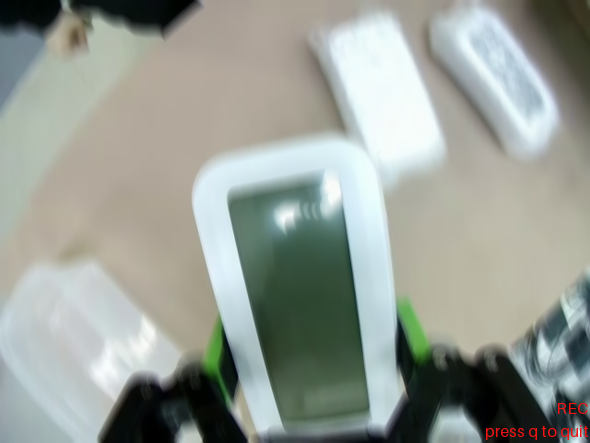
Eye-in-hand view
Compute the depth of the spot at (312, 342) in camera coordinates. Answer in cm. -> 12.0 centimeters or so.
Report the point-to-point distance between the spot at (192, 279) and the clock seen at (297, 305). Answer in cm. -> They're about 28.0 centimeters apart.
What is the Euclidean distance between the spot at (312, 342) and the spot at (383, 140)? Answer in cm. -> Approximately 21.4 centimeters.
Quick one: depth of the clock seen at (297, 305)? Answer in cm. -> Its depth is about 11.8 centimeters.
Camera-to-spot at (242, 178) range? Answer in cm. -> The spot at (242, 178) sits about 11.0 centimeters away.
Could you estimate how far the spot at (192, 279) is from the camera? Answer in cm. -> Maybe 37.0 centimeters.
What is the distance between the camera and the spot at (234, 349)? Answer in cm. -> Its depth is about 12.2 centimeters.
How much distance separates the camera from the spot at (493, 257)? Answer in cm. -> It's about 35.4 centimeters away.
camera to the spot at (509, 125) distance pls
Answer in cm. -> The camera is 28.4 centimeters from the spot at (509, 125).
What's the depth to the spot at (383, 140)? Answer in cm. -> It's 28.2 centimeters away.
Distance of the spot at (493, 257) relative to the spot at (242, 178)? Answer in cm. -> It's about 35.9 centimeters.
